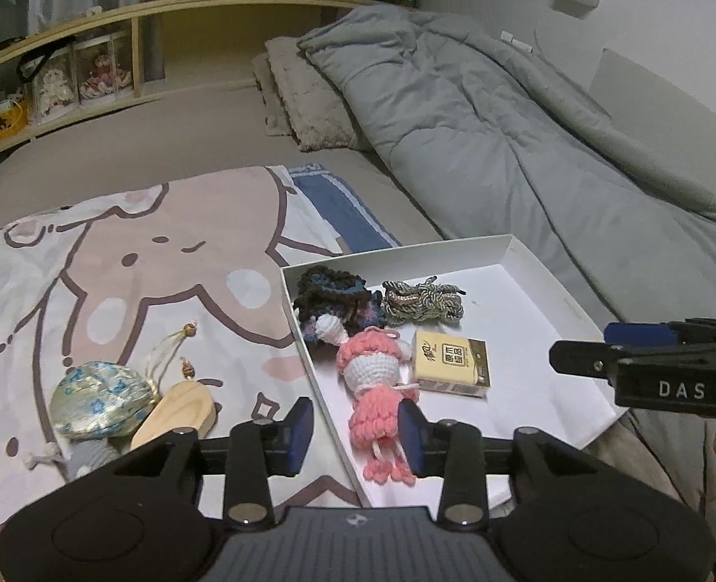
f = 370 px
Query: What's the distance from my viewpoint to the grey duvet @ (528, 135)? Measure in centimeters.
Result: 54.2
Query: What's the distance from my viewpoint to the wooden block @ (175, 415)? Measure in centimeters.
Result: 26.0
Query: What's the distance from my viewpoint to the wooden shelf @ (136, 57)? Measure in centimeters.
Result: 69.5
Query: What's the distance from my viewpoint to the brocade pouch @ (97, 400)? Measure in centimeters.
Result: 22.3
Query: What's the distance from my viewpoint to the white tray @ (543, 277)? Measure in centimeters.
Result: 43.0
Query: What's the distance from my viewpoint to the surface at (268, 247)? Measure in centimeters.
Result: 44.2
